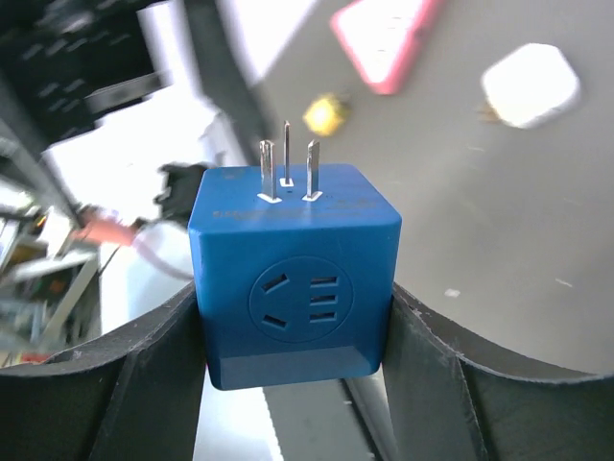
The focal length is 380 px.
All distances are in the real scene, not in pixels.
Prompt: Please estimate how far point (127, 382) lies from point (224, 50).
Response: 158 millimetres

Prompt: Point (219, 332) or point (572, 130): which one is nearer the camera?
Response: point (219, 332)

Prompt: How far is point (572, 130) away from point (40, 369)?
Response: 383 millimetres

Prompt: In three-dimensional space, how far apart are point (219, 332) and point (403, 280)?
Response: 307 millimetres

